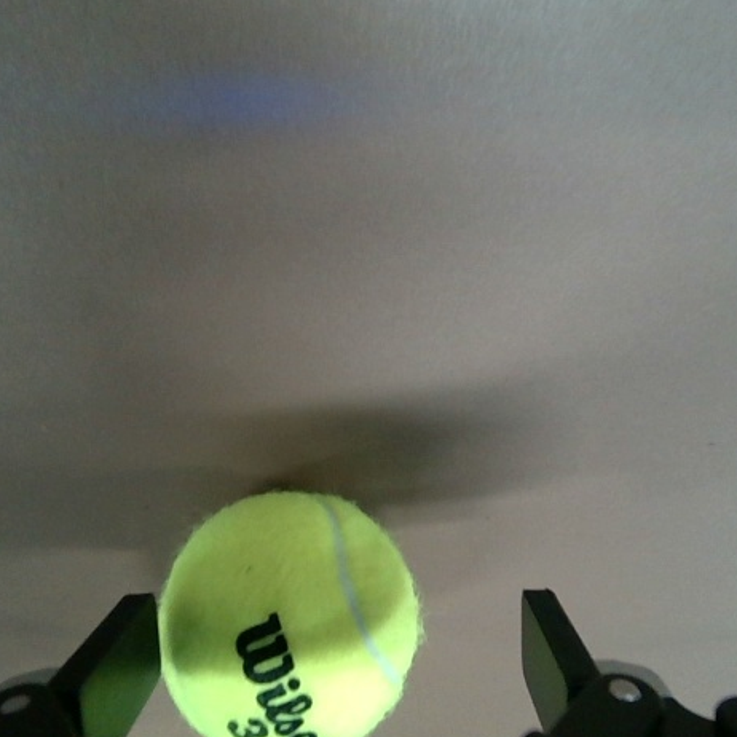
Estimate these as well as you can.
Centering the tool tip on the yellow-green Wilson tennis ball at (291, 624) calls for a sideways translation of 0.9 cm to the left.
